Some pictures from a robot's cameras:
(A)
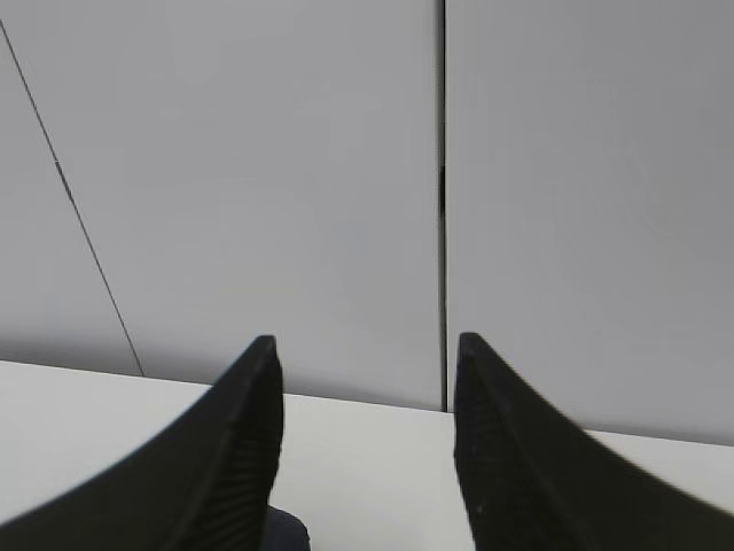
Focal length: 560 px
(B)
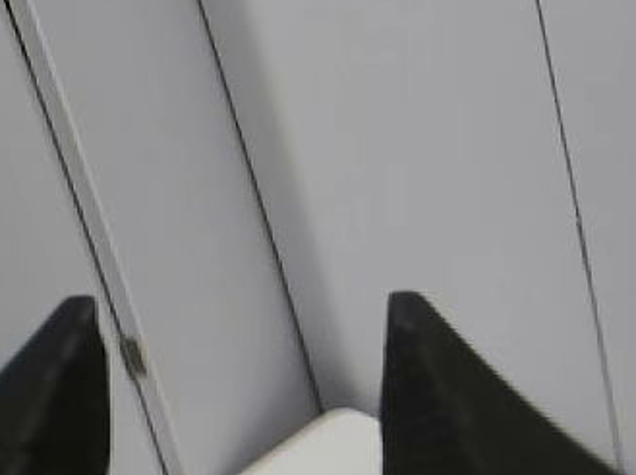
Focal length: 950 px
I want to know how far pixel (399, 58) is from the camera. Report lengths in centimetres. 65.5
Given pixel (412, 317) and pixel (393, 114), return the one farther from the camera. pixel (393, 114)
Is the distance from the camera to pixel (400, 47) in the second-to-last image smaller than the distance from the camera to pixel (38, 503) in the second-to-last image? yep
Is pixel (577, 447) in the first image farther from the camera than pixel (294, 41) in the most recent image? nope
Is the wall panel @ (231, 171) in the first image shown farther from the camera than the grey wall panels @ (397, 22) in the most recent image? nope
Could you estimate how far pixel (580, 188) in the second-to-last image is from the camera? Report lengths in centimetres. 40.6
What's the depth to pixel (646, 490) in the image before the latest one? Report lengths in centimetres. 6.6
